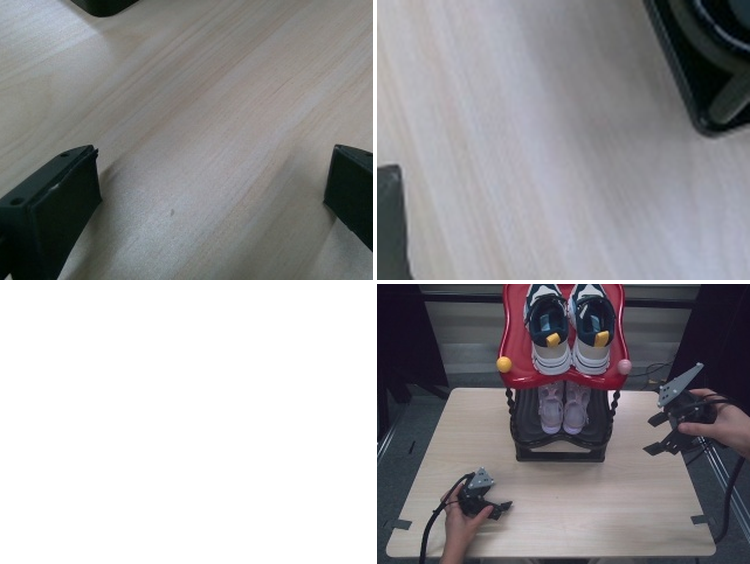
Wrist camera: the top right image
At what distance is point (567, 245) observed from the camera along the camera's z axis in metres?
0.334

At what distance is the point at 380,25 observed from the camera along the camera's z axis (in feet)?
1.204

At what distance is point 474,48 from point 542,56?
42mm

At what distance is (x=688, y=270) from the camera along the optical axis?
0.331m

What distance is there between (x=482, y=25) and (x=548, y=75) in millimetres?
51

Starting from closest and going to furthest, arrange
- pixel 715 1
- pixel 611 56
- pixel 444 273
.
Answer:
pixel 715 1 < pixel 444 273 < pixel 611 56

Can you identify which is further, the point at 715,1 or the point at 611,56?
the point at 611,56

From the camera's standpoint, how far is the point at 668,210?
13.34 inches

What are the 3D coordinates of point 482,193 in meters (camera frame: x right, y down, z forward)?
(-0.046, 0.031, 0.342)

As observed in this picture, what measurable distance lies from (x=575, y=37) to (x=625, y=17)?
3.3 centimetres

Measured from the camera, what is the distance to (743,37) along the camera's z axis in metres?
0.254

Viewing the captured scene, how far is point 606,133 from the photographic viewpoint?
0.350 metres

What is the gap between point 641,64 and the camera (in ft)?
1.183

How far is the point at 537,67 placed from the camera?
360mm

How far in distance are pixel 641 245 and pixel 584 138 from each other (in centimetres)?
7.0

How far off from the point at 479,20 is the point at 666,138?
0.439ft

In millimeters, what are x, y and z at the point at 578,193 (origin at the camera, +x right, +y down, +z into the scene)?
(9, 31, 342)

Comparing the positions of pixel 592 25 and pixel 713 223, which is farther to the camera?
pixel 592 25

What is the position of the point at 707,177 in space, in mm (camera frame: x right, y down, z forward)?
(84, 22, 344)

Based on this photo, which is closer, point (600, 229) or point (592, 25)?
point (600, 229)

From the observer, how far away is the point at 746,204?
1.114ft

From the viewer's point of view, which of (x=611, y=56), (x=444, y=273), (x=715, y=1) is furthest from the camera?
(x=611, y=56)

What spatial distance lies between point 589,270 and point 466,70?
139 mm
